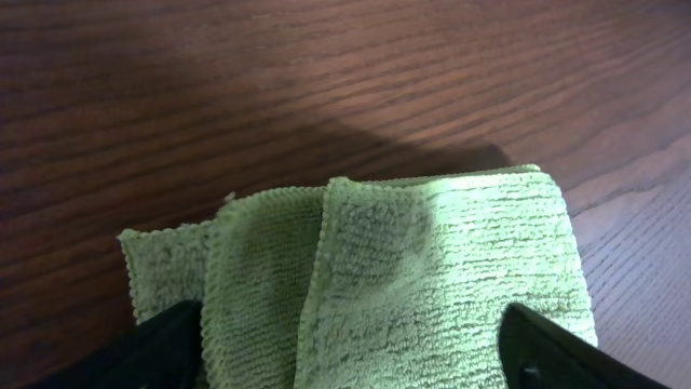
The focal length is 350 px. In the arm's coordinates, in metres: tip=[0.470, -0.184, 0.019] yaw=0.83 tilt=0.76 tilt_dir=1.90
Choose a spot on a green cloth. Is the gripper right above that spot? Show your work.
Green cloth: at (356, 279)
Where the gripper would land: (343, 318)
Error right in the image ≈ 0.003 m
Error up in the image ≈ 0.011 m
Image right, in the arm's axes = (cos(yaw), sin(yaw)) = (cos(0.83), sin(0.83)) = (0.675, 0.738)
Image up, in the arm's axes = (-sin(yaw), cos(yaw)) = (-0.738, 0.675)
Move = error right × image right + error up × image up = 0.003 × (0.675, 0.738) + 0.011 × (-0.738, 0.675) = (-0.006, 0.010) m
Target = tip + move = (0.470, -0.184) + (-0.006, 0.010) = (0.464, -0.174) m
Distance to move = √((-0.006)² + 0.010²) = 0.012 m
Lined up (within 0.02 m)? 0.012 < 0.02, so yes
